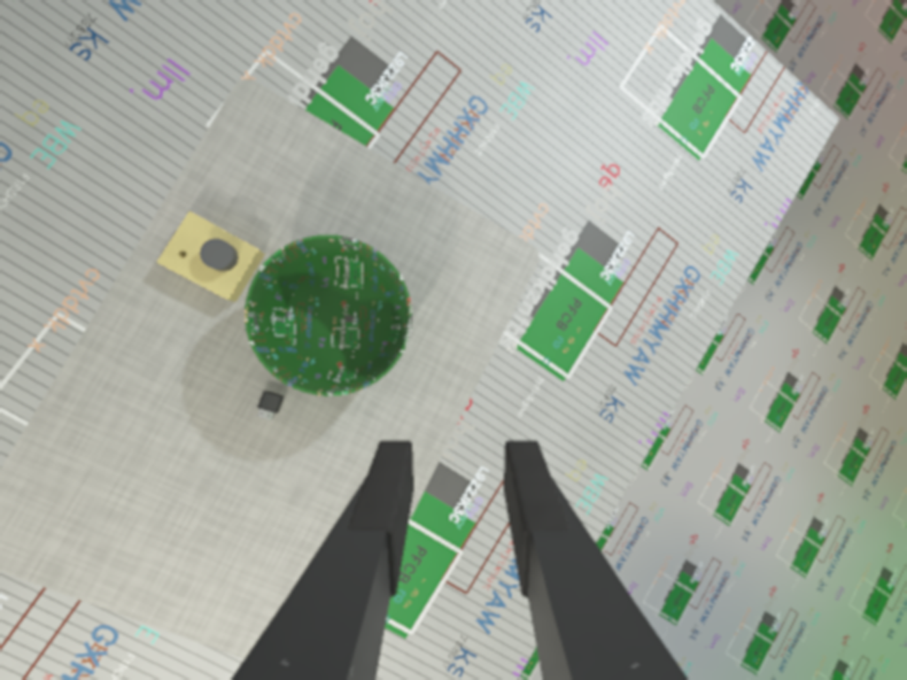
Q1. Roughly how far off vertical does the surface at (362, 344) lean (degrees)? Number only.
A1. 90

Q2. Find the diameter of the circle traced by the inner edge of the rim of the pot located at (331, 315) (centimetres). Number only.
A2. 13.4

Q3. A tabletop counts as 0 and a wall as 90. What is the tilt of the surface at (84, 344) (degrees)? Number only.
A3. 1

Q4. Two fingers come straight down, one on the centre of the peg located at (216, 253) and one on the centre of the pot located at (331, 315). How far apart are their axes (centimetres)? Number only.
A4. 12.3

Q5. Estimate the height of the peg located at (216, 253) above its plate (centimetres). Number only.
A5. 1.5

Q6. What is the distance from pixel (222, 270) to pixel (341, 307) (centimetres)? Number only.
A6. 11.2

